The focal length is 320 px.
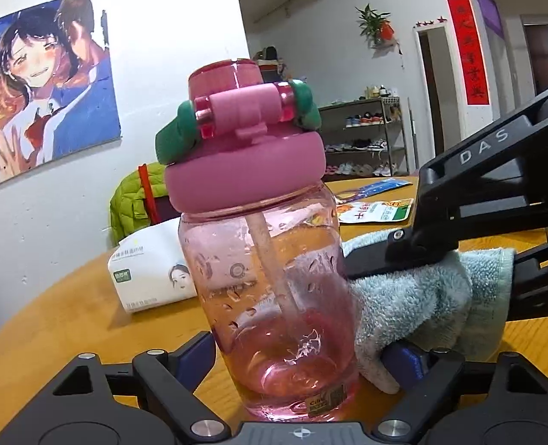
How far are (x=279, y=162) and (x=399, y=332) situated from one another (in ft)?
0.269

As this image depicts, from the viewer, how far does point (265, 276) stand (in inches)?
4.28

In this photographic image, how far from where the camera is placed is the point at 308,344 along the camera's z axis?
11.6cm

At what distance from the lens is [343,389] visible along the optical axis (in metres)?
0.124

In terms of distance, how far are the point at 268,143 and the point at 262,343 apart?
0.073 meters

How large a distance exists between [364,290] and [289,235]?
0.049 meters

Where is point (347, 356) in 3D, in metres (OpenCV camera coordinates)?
(0.030, 0.055, 0.121)

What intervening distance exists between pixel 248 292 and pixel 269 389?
4.4cm

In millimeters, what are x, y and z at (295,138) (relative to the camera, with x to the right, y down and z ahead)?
(7, -27, 102)

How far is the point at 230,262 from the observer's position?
0.353 ft

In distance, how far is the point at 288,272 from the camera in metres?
0.110

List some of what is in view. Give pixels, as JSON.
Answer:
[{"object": "tissue pack", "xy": [150, 266]}, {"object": "round wooden table", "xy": [64, 300]}, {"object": "snack packet", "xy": [377, 210]}, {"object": "pink transparent water bottle", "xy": [274, 283]}, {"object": "green carry strap", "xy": [175, 138]}, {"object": "light blue striped towel", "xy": [420, 300]}]

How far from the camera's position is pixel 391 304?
0.395 ft

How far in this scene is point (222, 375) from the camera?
197 mm

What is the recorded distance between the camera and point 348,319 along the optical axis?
0.402ft
